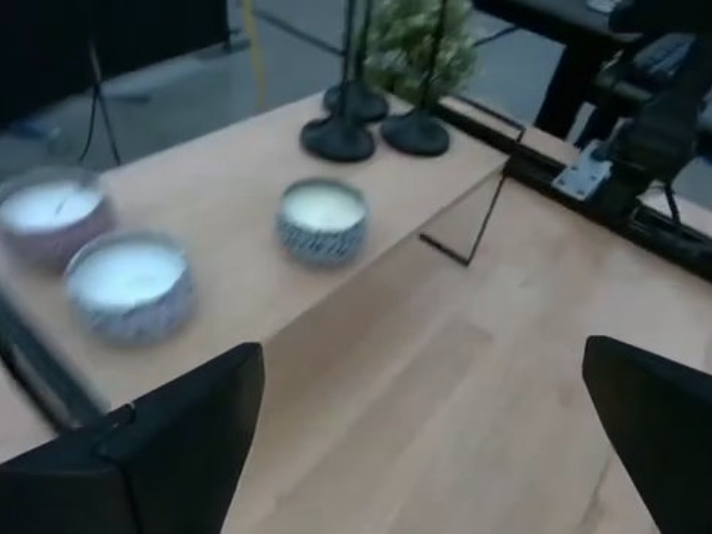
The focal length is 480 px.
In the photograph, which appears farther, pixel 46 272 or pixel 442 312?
pixel 442 312

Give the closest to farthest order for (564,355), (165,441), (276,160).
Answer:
(165,441), (276,160), (564,355)

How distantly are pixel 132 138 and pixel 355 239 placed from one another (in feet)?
7.119

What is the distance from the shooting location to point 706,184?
2.307 m

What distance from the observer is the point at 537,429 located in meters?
0.423

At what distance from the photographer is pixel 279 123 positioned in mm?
445

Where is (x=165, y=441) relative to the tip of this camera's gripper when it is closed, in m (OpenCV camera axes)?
(-0.042, 0.004, -0.041)

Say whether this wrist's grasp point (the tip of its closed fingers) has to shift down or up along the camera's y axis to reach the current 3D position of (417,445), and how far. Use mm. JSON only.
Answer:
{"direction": "down", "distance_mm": 130}

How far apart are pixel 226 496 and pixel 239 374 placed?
22mm

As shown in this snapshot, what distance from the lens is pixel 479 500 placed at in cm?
37.2

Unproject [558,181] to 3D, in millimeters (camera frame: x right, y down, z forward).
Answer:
(293, -123, 683)

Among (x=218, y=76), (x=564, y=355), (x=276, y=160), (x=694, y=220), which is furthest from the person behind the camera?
(x=218, y=76)

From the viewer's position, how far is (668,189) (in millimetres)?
649

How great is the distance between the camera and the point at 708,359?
50.7 cm

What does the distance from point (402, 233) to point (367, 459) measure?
18.4 centimetres

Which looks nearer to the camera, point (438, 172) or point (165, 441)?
point (165, 441)

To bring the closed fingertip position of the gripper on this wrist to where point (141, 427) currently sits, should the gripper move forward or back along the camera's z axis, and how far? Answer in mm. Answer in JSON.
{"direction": "back", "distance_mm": 41}

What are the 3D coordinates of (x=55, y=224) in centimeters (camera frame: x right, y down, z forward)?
(-16.5, -2.3, 27.0)

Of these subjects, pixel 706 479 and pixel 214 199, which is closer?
pixel 706 479

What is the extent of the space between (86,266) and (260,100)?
2480 millimetres

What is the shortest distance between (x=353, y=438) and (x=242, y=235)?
0.627ft

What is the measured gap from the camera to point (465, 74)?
2.053ft

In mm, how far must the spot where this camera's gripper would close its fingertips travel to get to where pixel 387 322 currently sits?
381

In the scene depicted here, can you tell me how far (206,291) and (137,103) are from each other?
243.1 cm

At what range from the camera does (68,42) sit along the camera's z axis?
2151 millimetres

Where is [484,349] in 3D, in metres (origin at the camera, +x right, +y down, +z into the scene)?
(0.130, 0.083, 0.480)

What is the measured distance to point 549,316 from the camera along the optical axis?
523 millimetres
